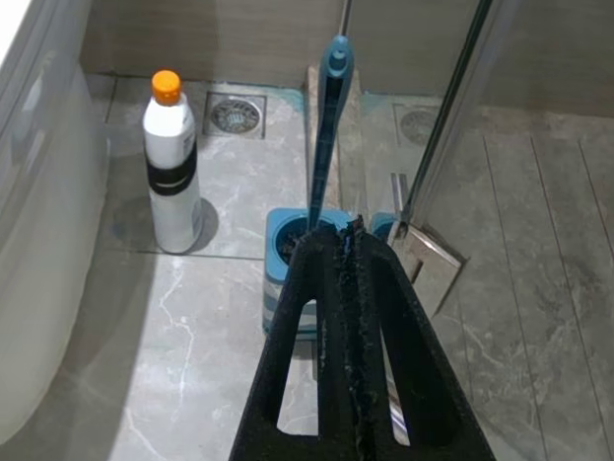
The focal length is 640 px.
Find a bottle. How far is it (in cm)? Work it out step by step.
Pixel: (170, 126)
Edges: (147, 163), (196, 159)
Size in pixels = √((196 - 147)² + (163 - 159)²) = 49 px
Actual size ≈ 5.5 cm
Distance = focal length × actual size / size in pixels = 640 × 5.5 / 49 = 71.8 cm
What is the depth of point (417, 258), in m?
0.521
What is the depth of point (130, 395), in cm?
73.2
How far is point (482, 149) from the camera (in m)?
0.424
